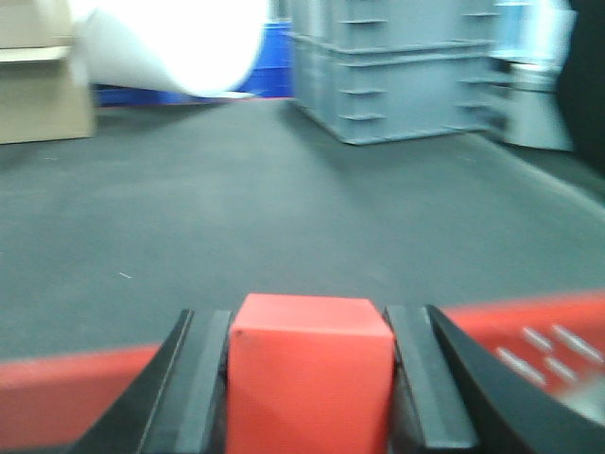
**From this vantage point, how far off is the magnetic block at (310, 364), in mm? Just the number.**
92

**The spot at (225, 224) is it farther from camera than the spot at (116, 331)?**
yes

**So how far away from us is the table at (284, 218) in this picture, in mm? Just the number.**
848

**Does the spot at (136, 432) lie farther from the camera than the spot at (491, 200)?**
no

